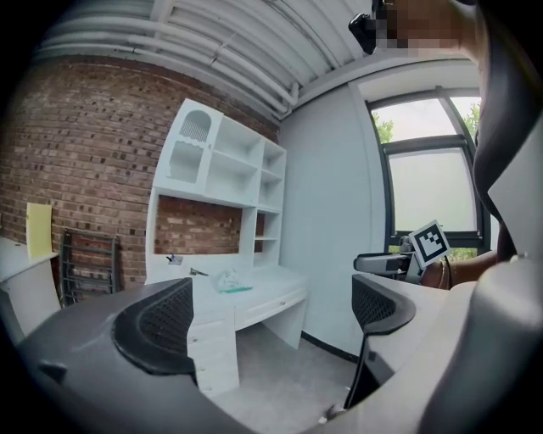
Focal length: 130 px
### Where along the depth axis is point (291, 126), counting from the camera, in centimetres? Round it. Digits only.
153

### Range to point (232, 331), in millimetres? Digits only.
476

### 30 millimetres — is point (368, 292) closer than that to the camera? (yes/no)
no

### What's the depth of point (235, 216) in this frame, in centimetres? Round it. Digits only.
123

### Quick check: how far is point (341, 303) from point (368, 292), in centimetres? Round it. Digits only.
108

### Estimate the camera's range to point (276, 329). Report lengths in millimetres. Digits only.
1036

